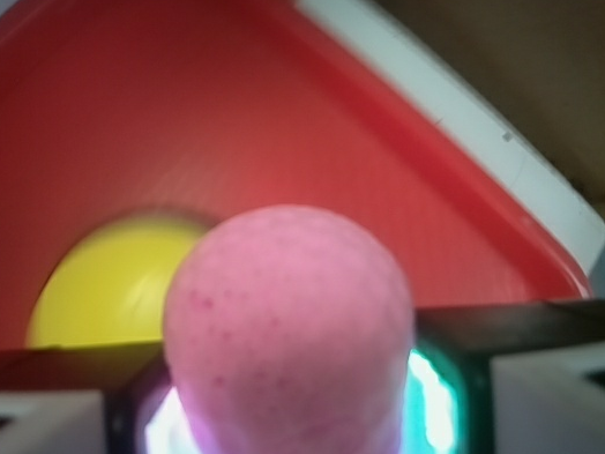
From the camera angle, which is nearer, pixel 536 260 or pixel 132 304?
pixel 132 304

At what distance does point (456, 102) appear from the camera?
0.620 feet

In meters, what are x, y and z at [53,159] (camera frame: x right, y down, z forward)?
(-0.098, -0.027, 0.145)

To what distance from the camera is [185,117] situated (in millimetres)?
158

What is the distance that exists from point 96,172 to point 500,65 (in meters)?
0.18

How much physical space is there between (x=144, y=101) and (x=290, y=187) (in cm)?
7.0

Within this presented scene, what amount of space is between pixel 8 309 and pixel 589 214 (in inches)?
10.90

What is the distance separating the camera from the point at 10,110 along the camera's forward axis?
0.469ft

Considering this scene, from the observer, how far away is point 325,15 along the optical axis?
17.6 centimetres

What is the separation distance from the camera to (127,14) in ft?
0.52

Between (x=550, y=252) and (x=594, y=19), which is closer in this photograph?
(x=594, y=19)

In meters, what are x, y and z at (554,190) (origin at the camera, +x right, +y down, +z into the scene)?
(0.133, -0.020, 0.197)

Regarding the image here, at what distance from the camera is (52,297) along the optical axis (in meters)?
0.11

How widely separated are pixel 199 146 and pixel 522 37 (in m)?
0.14

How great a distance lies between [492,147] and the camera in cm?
19.1

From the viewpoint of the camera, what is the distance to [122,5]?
6.19 inches

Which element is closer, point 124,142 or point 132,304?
point 132,304

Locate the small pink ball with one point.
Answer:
(289, 352)
